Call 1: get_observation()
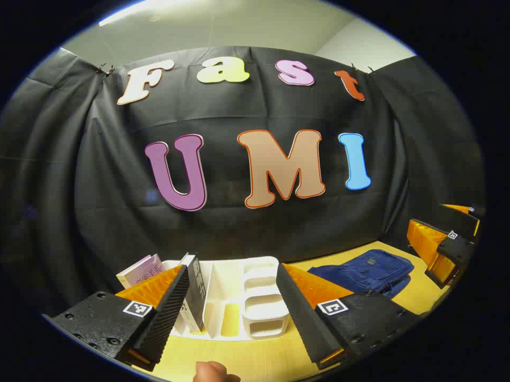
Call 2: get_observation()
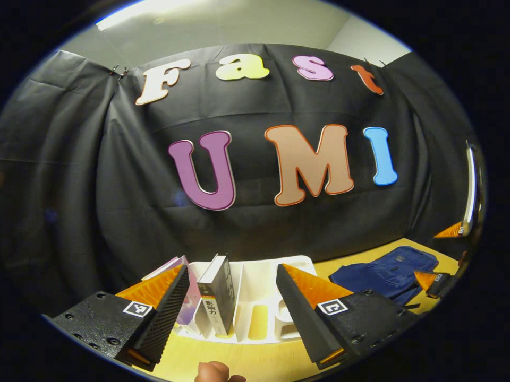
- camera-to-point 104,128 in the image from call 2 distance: 49 cm
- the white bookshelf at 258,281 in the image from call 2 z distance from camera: 43 cm
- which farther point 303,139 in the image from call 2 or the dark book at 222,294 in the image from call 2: point 303,139 in the image from call 2
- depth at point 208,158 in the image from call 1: 58 cm
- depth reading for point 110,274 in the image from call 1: 44 cm
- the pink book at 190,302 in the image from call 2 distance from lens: 31 cm
